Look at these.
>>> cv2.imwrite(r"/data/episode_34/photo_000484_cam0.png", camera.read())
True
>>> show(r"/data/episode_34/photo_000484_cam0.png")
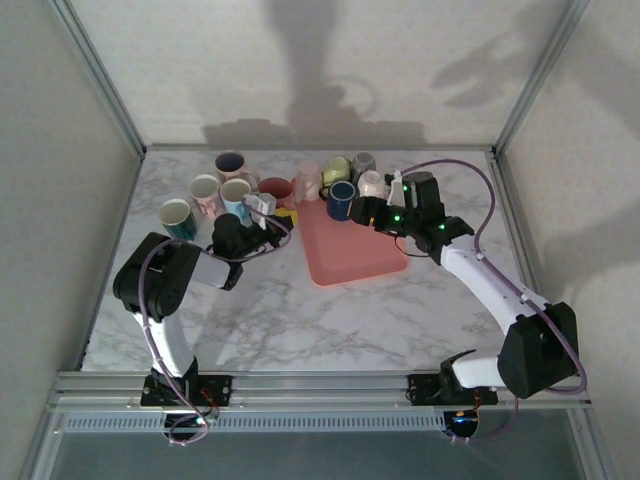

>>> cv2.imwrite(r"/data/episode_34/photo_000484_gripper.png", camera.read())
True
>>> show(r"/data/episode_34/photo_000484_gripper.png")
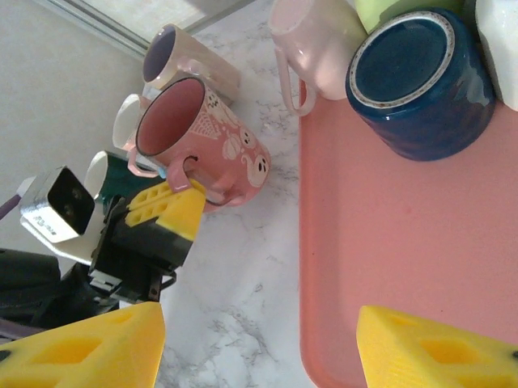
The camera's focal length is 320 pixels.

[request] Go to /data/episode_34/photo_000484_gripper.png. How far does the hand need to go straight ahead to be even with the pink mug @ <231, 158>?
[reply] 212 mm.
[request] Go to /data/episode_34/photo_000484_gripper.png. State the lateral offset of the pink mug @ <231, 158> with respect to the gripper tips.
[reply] Left by 28 mm.
